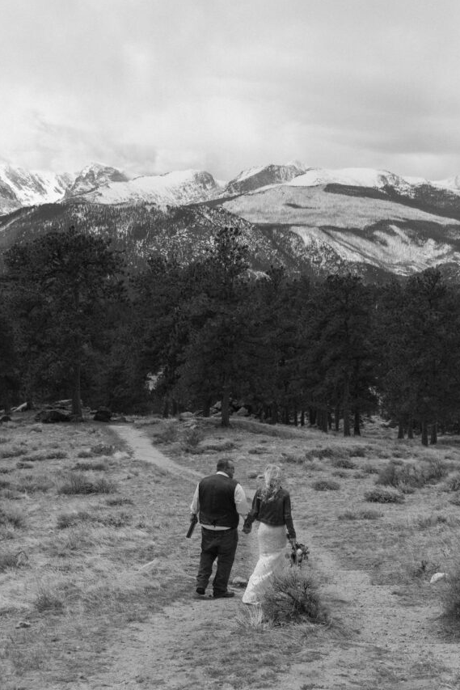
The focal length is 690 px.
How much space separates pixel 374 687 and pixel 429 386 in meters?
44.6

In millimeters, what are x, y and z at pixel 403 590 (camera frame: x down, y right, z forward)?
(4019, 2842, 11091)

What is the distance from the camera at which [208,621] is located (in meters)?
9.50

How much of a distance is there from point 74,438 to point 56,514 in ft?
72.3

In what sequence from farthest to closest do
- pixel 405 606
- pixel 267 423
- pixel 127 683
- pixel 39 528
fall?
1. pixel 267 423
2. pixel 39 528
3. pixel 405 606
4. pixel 127 683

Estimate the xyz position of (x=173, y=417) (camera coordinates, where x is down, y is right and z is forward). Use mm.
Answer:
(6138, -4761, 57853)

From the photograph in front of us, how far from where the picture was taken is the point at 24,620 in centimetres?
955

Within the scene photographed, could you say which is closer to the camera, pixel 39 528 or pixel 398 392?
pixel 39 528

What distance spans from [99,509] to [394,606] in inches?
406

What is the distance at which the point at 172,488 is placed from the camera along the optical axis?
23.6m

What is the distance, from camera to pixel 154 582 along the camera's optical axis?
11691 mm

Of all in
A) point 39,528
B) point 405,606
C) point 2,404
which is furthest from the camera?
point 2,404

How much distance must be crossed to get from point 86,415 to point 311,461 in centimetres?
2891

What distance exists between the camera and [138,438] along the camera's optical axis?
40839 millimetres

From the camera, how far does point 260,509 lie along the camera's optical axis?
10.5 meters

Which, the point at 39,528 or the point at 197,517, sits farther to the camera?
the point at 39,528

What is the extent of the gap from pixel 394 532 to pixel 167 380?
126 feet

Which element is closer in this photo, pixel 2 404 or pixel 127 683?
pixel 127 683

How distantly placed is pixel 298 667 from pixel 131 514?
36.7ft

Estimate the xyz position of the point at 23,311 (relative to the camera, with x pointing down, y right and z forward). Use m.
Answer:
(-2.33, -14.20, 47.70)

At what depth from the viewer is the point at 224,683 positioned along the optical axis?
23.3 ft

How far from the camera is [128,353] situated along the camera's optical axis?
53154 mm

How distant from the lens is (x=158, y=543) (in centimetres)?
1494
